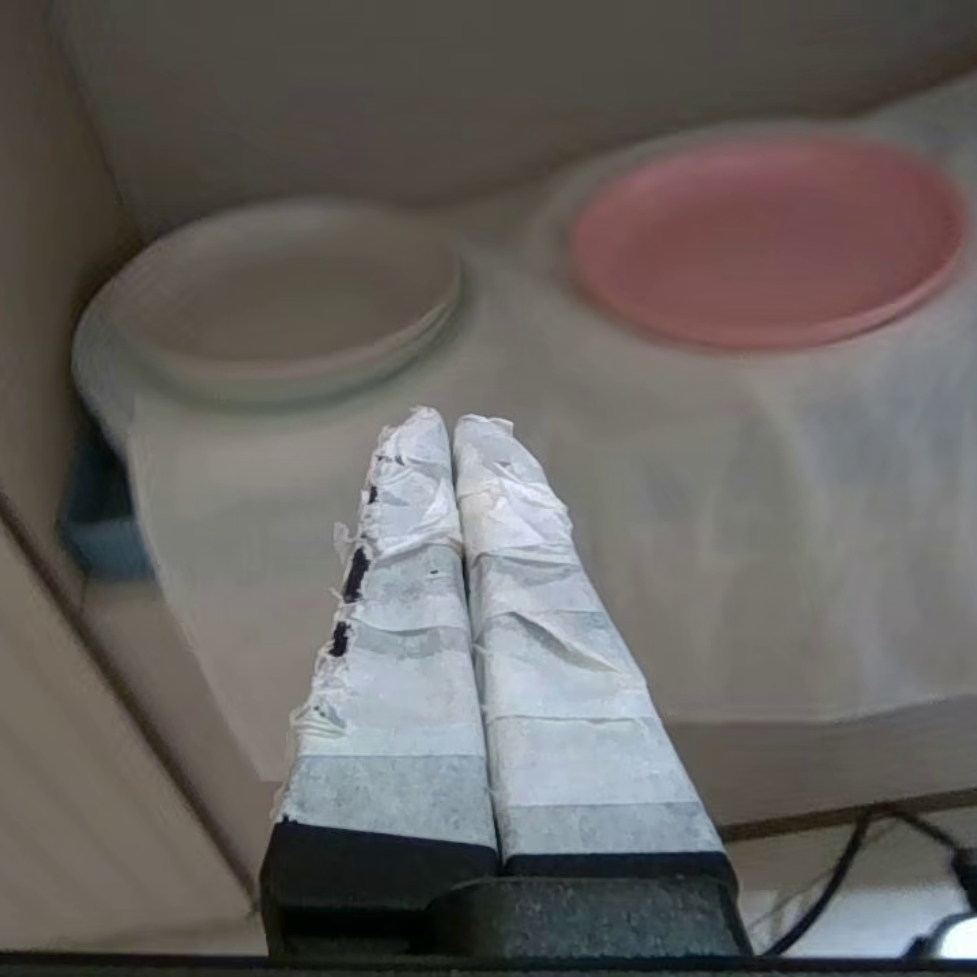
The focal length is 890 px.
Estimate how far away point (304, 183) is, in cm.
67.7
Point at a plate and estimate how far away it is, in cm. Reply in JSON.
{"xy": [764, 238], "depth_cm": 50.1}
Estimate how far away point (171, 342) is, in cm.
50.9
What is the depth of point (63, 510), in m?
0.45
